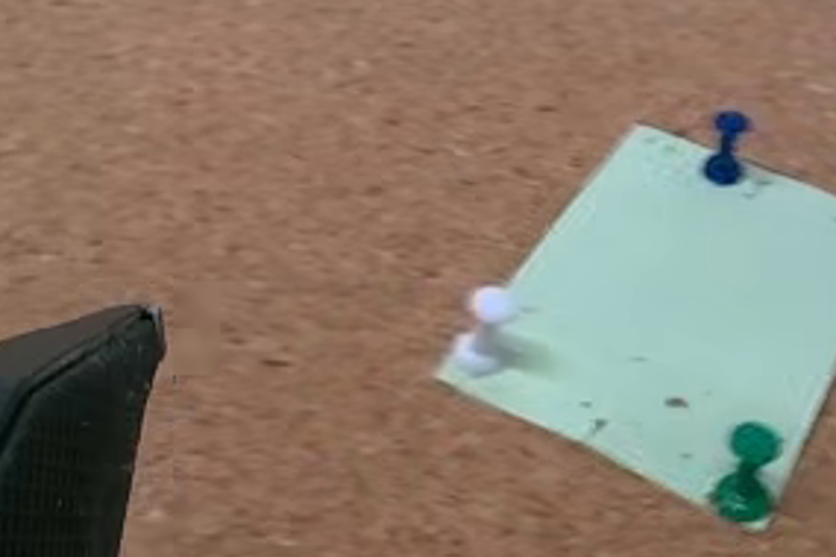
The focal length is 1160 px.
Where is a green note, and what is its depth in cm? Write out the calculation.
Location: (679, 321)
Edge pixels: (541, 242), (830, 379)
Size in the image = sqrt((830 - 541)**2 + (379 - 242)**2) = 320 px
Actual size ~ 5.0 cm
Depth = focal length * actual size / size in the image = 1160 * 5.0 / 320 = 18.1 cm
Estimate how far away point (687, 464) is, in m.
0.158
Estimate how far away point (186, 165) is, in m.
0.199
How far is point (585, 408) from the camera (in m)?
0.164
